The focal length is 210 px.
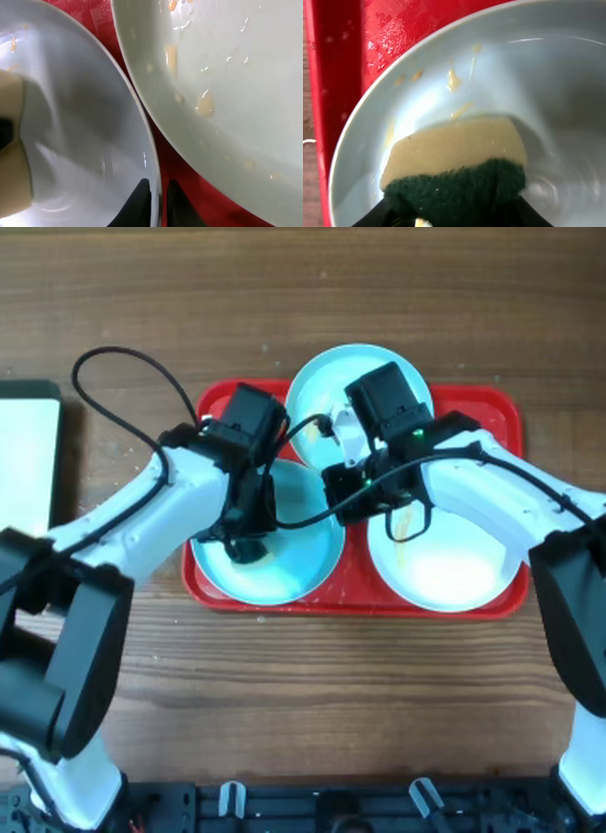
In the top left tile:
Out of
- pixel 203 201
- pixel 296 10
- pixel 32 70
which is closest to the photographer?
pixel 296 10

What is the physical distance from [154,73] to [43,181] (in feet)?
0.327

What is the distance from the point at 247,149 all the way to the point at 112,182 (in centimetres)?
7.0

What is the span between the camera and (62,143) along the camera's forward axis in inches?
4.74

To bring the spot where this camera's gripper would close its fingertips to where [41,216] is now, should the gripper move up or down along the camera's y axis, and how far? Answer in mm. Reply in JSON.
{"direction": "down", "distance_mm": 32}

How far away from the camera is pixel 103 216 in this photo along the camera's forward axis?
0.378ft

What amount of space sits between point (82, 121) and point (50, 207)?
0.063m

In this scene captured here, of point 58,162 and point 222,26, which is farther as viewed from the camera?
point 58,162

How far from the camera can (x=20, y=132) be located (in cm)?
13.0

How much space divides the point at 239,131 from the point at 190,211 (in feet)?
0.137

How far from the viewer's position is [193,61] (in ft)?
0.291

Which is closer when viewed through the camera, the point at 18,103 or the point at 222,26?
the point at 222,26

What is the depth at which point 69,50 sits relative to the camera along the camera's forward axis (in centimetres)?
10.7

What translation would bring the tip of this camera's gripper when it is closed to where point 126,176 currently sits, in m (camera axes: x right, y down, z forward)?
(-0.016, -0.002, 0.012)

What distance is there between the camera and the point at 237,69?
0.275 feet

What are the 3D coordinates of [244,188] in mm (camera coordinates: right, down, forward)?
(38, 30, 82)

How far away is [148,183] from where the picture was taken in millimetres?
87

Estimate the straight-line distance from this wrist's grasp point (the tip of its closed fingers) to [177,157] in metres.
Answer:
0.017

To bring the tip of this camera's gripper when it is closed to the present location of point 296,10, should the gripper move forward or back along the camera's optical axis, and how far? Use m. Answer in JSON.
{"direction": "back", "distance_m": 0.019}

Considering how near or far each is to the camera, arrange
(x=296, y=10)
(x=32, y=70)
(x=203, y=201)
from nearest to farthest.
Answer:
1. (x=296, y=10)
2. (x=203, y=201)
3. (x=32, y=70)

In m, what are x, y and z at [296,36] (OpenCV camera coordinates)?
(0.056, -0.030, 0.076)

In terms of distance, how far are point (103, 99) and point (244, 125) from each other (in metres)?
0.067

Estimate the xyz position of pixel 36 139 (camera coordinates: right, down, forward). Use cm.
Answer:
(-7.0, 1.6, 12.7)

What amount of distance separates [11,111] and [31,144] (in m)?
0.024

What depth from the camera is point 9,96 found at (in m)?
0.118

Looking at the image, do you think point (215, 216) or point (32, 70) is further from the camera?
point (32, 70)

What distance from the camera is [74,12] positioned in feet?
0.356
